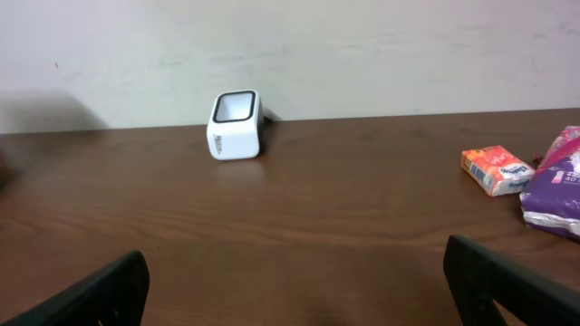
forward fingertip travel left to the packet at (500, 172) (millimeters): 244
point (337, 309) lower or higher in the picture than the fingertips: lower
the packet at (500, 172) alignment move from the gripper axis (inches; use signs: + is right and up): [+10.0, -3.4]
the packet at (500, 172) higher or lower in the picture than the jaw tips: higher
